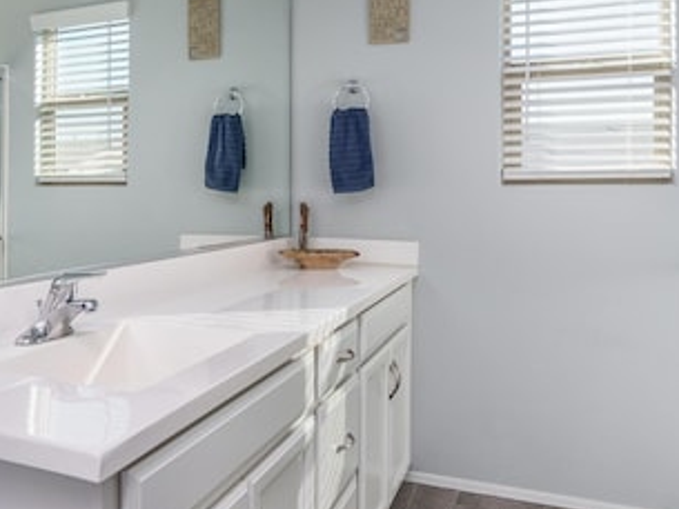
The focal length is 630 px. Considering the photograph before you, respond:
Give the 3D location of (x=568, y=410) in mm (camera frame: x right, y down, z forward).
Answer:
(828, 560, 2479)

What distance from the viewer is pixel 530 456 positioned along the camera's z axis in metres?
2.53

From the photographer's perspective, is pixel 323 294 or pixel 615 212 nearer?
pixel 323 294

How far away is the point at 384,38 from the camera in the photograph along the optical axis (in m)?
2.51

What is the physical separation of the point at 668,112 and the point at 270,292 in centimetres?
154

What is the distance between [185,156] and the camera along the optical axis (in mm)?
1990

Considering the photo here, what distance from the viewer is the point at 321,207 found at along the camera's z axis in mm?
2658

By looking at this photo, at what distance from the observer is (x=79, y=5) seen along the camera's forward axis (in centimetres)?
144

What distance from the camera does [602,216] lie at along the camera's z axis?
2375 millimetres

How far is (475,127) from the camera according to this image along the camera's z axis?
2459mm

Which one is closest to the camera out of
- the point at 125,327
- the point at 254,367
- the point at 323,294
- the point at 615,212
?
the point at 254,367

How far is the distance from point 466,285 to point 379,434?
2.44 feet

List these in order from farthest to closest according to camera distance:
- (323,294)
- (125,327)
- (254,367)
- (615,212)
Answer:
(615,212) > (323,294) > (125,327) > (254,367)

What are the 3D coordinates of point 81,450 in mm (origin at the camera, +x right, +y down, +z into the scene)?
(-302, 225, 732)

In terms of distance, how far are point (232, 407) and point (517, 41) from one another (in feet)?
6.27

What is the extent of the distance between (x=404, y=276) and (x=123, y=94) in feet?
3.88

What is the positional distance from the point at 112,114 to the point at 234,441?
0.98 meters

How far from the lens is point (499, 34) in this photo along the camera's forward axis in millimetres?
2406

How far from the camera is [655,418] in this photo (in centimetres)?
241

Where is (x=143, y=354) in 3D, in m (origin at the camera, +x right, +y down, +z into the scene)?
(-0.45, 0.22, 1.43)

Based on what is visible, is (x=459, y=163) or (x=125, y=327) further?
(x=459, y=163)

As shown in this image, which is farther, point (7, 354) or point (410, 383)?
point (410, 383)

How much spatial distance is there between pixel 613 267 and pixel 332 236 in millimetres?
1051
